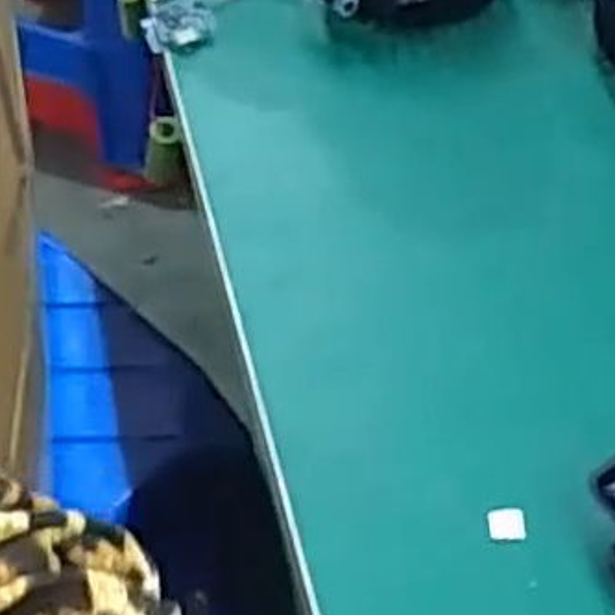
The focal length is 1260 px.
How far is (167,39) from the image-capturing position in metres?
0.571

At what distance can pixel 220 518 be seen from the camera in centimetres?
70.3

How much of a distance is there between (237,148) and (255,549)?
0.264 m

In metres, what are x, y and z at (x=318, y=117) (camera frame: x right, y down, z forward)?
(0.005, -0.082, 0.544)

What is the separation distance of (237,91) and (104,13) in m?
0.896

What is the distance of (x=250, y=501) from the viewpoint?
0.703 meters

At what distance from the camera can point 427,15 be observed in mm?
573

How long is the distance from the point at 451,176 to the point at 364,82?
0.065m

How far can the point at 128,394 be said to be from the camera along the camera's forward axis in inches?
28.88

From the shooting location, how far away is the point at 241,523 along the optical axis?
702 mm

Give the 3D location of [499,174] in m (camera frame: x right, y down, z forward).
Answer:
(0.080, -0.056, 0.525)

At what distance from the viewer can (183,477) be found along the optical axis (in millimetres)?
708

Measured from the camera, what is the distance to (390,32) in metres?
0.576

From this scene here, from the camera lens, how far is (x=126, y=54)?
139.8 cm

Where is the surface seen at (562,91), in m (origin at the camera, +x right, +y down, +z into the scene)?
(0.112, -0.095, 0.550)
